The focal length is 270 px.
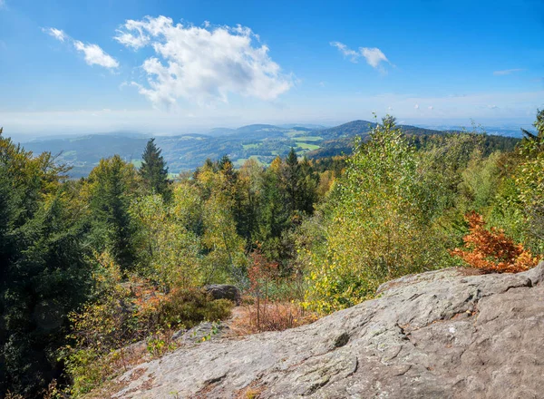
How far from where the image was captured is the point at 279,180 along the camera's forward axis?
50344 millimetres

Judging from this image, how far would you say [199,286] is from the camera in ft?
68.0

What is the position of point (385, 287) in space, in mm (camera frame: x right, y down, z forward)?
(3508, 2725, 8398)

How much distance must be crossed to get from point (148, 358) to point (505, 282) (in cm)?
1033

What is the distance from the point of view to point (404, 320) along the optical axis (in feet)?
17.4

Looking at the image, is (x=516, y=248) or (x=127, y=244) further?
(x=127, y=244)

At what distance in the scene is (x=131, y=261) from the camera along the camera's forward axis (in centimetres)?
2722

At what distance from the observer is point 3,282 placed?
12711 millimetres

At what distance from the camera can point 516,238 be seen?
13.0 metres

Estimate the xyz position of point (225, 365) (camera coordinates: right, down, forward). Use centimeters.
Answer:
(-106, 378, 619)

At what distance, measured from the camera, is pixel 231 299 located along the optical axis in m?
18.7

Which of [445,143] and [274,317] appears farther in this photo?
[445,143]

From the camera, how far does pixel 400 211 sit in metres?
10.3

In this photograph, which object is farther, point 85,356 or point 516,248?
point 85,356

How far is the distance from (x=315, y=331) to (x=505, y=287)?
394 cm

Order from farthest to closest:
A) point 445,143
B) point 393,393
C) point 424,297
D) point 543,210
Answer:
point 445,143 → point 543,210 → point 424,297 → point 393,393

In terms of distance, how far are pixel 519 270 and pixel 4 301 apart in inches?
746

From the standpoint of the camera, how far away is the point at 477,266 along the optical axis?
22.4 feet

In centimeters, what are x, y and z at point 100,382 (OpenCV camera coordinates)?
(-545, 579, 864)

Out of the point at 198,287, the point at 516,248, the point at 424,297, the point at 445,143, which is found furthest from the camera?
the point at 445,143

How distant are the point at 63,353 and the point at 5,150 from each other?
81.4ft

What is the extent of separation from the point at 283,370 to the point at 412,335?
242 centimetres

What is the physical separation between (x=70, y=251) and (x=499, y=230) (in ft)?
65.0
